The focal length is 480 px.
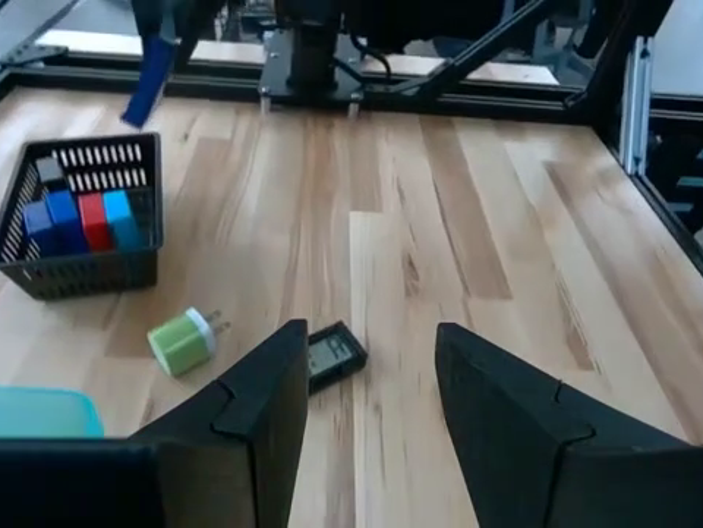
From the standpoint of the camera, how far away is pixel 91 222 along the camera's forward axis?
12.41 inches

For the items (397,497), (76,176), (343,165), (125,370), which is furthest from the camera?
(343,165)

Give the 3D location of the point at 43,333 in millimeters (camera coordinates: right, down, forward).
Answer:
(-218, 49, 323)

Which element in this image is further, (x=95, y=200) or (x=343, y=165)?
(x=343, y=165)

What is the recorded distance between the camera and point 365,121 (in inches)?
22.82

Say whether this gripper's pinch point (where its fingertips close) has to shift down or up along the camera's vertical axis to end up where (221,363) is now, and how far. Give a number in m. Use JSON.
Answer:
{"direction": "down", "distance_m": 0.048}

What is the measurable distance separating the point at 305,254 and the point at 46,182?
0.674 feet

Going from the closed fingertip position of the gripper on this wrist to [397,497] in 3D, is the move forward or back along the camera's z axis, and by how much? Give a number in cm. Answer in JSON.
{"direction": "forward", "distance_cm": 16.1}

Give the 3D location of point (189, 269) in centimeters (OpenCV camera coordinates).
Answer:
(-13.2, 0.4, 38.1)

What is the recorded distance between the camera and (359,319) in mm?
362

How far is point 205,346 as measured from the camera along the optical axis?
0.31 m

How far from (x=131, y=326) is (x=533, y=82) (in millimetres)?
595

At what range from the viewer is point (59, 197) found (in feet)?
1.08

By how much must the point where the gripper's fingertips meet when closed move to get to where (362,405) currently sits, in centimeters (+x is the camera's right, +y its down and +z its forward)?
(0.2, 7.2, 20.0)

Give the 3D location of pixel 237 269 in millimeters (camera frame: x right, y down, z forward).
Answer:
(-94, 4, 386)

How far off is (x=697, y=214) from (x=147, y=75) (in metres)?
0.75

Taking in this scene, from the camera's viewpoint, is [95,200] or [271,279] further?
[271,279]

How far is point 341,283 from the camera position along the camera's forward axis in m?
0.39

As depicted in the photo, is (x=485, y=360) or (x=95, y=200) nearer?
(x=485, y=360)

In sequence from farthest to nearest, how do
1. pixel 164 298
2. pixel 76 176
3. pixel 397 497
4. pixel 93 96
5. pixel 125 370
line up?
pixel 93 96
pixel 76 176
pixel 164 298
pixel 125 370
pixel 397 497

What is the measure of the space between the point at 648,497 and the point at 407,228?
40.4 cm

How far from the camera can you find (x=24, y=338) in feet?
1.05

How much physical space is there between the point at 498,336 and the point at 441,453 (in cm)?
10.9

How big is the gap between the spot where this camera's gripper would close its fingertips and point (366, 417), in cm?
21.1

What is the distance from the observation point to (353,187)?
0.48m

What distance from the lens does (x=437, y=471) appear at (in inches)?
11.18

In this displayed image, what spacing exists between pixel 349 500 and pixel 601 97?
0.56 m
